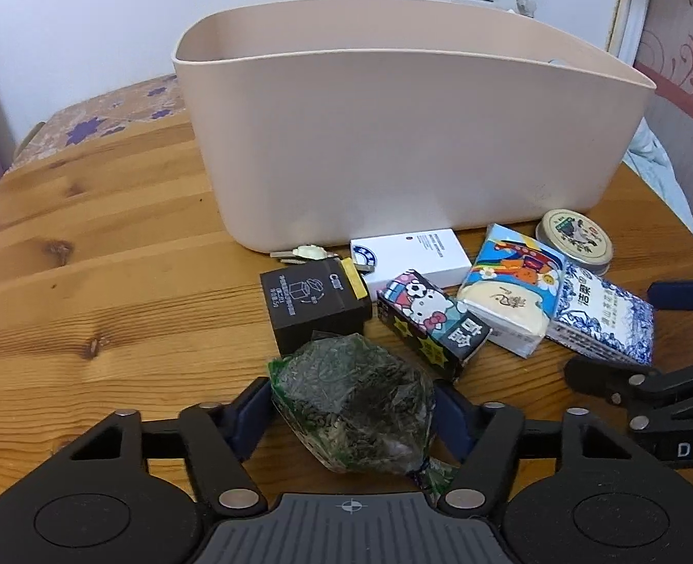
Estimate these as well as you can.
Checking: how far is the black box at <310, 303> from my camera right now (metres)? 0.159
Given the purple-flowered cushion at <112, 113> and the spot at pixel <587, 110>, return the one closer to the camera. spot at pixel <587, 110>
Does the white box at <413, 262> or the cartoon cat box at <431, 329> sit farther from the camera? white box
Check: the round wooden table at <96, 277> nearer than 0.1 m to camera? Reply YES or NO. NO
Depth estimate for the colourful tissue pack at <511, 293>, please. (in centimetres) 17.6
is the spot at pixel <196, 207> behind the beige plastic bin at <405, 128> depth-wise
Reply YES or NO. YES
